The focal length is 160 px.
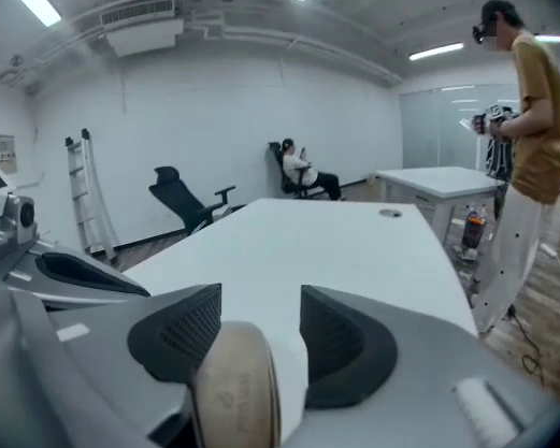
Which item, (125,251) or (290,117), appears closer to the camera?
(125,251)

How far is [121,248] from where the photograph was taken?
1826 mm

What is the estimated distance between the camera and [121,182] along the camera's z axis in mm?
1607

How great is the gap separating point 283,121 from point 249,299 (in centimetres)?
282.7

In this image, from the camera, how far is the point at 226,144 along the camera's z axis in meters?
2.133

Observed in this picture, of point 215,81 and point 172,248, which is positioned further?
point 215,81

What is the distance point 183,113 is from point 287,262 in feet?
8.241

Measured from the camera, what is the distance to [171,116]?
5.433 feet

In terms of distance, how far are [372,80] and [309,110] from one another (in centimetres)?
250.8

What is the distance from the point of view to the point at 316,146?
2826 millimetres

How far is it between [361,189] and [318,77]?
2.389 metres

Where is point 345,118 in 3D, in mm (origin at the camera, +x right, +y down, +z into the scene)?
(1433, -2173, 2941)

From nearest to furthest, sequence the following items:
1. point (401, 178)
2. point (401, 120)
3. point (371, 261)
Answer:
point (371, 261) < point (401, 178) < point (401, 120)

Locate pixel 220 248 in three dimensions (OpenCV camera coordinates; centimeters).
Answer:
(-13.6, 5.9, 36.4)

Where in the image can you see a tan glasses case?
(234, 401)

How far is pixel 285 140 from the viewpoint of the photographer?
7.383ft

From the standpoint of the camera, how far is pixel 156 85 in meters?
1.390

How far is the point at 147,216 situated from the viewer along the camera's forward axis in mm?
1920
